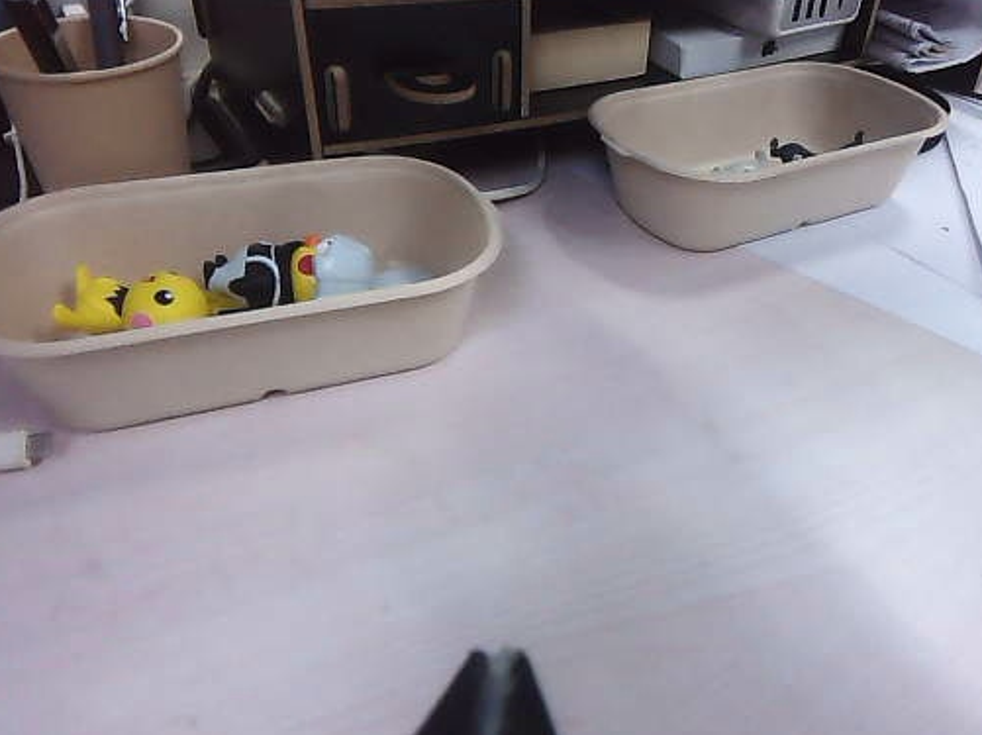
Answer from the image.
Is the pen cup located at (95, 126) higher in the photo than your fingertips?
yes
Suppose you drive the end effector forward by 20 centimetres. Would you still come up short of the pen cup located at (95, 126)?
yes
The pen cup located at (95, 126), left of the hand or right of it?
left
